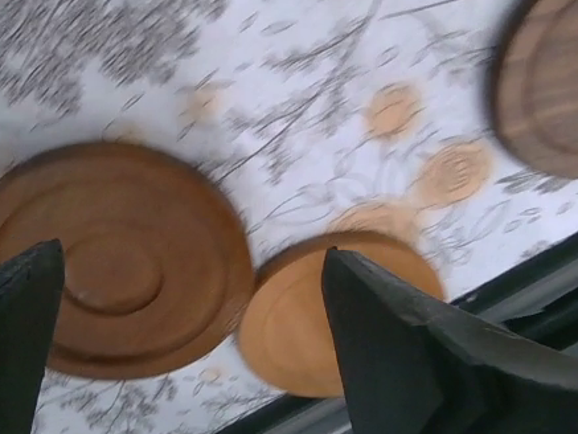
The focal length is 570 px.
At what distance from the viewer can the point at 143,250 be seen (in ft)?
0.686

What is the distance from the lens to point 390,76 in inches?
7.80

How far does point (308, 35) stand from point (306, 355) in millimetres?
141

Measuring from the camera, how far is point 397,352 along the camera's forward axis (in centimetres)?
10.3

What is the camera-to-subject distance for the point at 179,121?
0.624 feet

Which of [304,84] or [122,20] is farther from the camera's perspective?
[304,84]

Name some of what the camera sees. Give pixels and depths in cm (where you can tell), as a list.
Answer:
- tablecloth [37,1]: 15.9 cm
- paler coaster [319,312]
- reddish-brown coaster [109,258]: 20.8 cm

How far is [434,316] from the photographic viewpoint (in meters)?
0.101

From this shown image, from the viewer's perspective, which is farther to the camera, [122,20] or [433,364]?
[122,20]

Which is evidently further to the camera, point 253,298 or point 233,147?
point 253,298

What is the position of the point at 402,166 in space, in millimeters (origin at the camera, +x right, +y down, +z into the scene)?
(41, -19, 220)

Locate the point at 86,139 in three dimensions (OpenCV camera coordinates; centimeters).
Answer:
(-6.9, -2.6, 18.6)

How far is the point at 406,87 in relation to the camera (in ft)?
0.662

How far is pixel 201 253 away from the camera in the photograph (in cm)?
21.3

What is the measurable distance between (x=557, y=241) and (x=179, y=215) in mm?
161

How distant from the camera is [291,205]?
8.64 inches

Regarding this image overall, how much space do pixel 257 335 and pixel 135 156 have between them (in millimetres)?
98

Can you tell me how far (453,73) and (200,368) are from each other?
163mm
